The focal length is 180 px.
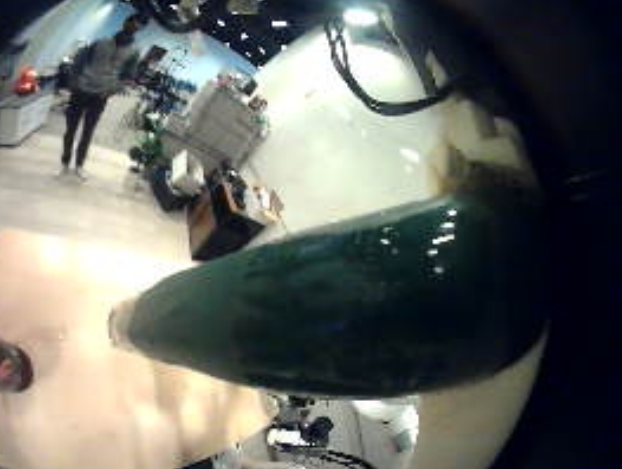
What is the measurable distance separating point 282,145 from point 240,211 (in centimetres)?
92.5

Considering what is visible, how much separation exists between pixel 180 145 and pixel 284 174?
117.8cm

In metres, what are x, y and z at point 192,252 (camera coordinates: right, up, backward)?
(-1.162, -0.141, -1.498)

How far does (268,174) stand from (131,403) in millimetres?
2029

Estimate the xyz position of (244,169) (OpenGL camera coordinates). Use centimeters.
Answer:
(-74.4, 82.8, -206.2)

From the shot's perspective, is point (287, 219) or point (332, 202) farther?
point (287, 219)

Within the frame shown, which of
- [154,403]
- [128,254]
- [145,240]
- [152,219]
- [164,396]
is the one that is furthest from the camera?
[152,219]

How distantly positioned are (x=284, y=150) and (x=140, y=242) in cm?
168.4

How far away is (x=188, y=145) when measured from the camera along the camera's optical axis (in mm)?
1575

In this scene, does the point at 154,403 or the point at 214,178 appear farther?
the point at 214,178

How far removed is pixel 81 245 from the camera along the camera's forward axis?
0.240 m

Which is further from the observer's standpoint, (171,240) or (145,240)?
(171,240)

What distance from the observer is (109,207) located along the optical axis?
92.6 cm

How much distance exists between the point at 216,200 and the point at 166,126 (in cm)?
99.0

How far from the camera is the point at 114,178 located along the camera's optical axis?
1122 millimetres

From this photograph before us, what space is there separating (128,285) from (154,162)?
1.813m

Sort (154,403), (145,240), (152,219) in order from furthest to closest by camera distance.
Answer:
1. (152,219)
2. (145,240)
3. (154,403)

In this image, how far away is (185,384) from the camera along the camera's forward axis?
0.308 m

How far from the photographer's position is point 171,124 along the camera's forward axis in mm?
1323

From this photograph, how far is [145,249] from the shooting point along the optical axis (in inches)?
41.87

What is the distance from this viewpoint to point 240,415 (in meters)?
0.386

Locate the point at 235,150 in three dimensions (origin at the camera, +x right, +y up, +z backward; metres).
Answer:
(-0.823, 1.068, -1.983)

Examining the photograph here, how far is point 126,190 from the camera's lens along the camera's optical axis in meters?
1.196
